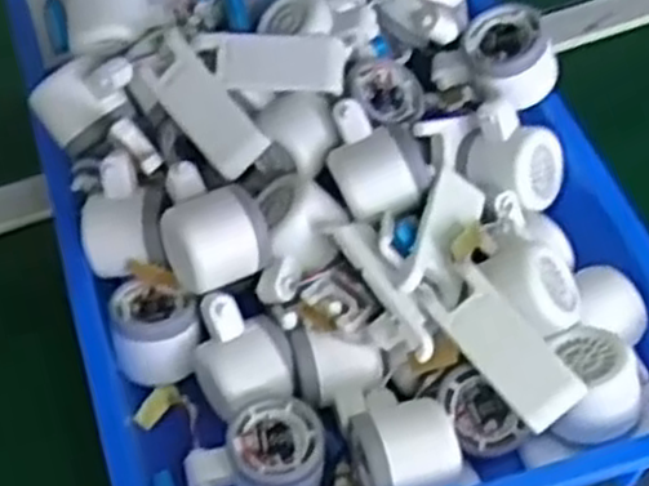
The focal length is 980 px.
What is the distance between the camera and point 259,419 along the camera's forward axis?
0.587 metres

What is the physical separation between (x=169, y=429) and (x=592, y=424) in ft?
0.858

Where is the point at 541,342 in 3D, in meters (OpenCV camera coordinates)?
(0.125, 0.058, 0.575)

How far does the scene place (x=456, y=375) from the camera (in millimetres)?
595

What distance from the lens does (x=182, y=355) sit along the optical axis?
2.067 feet

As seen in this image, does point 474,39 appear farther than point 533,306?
Yes

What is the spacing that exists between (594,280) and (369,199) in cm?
15.8

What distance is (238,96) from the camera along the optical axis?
660mm

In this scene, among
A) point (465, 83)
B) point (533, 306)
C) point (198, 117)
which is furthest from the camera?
point (465, 83)

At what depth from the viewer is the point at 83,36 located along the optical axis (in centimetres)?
68.0

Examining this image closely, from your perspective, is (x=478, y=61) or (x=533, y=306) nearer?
(x=533, y=306)

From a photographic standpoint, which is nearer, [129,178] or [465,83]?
[129,178]

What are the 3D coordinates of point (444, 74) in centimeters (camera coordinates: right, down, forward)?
(8.6, -12.2, 72.4)

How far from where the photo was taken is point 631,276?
65.3cm

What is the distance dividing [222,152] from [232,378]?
0.154 metres

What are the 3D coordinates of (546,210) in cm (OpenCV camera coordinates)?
(15.4, -2.2, 70.0)

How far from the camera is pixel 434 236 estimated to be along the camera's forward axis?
0.610 m

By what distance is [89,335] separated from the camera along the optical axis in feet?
1.993

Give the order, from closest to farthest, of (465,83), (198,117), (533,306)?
(533,306), (198,117), (465,83)

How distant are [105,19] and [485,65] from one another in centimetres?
26.7

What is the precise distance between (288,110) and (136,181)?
0.112 m

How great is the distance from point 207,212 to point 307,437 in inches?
5.94

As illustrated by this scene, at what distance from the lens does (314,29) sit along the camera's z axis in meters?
0.680
